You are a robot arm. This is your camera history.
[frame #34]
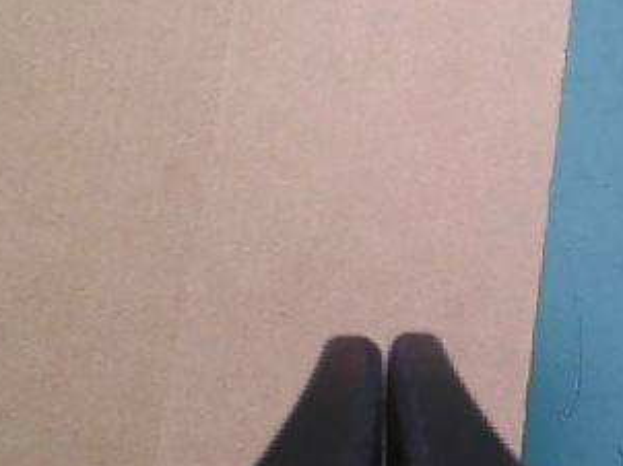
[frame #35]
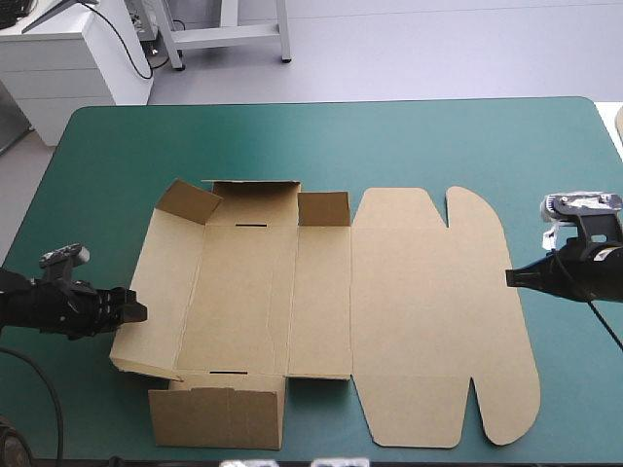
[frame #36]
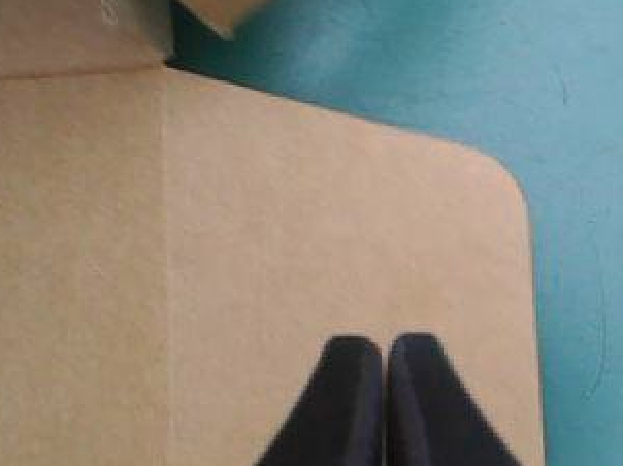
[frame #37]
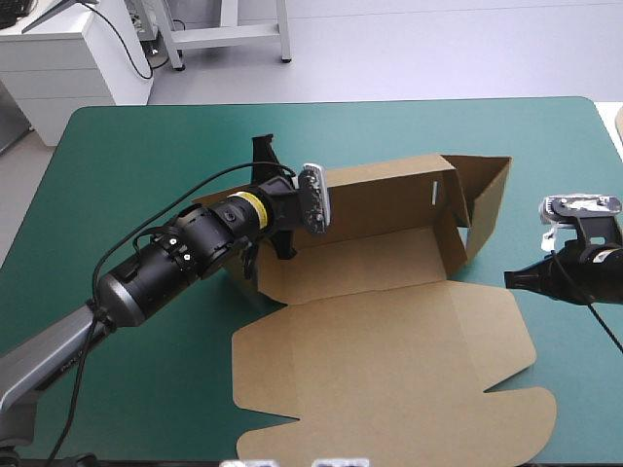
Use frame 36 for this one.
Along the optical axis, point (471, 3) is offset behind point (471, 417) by 19.6 cm.
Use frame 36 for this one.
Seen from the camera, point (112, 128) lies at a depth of 29.8 cm.
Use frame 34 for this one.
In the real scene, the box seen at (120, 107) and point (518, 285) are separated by 13.0 cm, point to point.
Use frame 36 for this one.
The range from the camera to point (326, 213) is 28.7 cm.
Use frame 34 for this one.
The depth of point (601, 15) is 29.4 cm.
